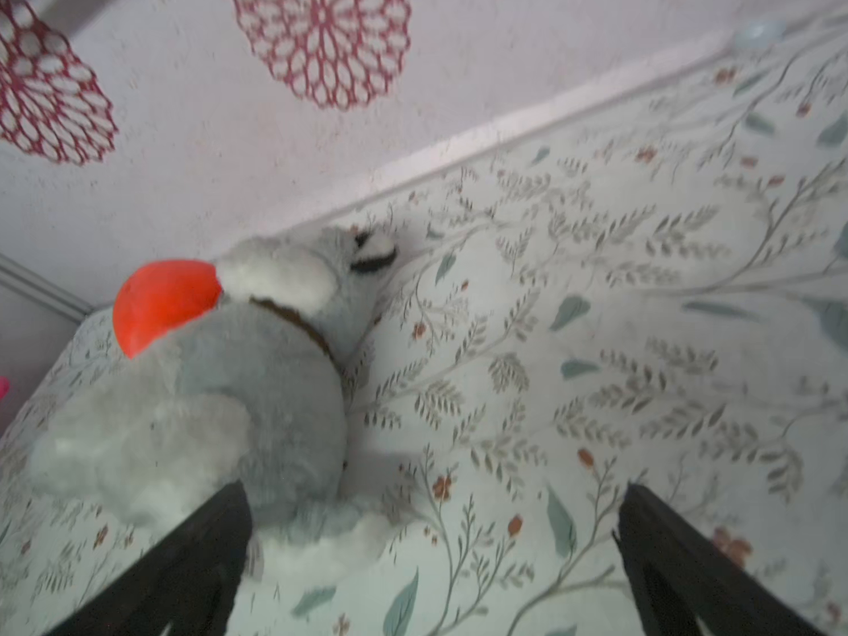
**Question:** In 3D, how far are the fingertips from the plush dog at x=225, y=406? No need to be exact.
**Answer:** 6 in

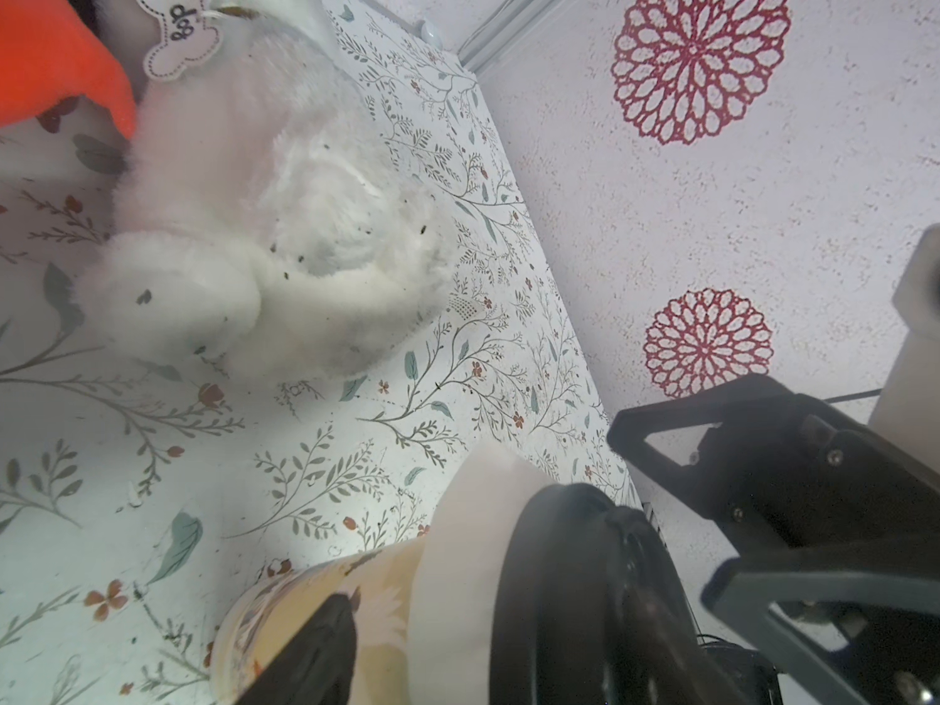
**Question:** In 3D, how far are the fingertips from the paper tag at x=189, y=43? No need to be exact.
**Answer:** 9 in

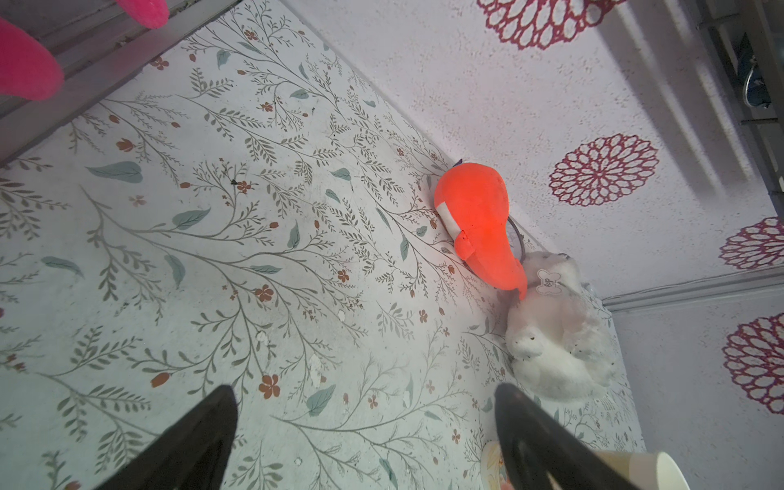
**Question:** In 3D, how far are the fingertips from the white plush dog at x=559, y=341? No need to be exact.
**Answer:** 16 in

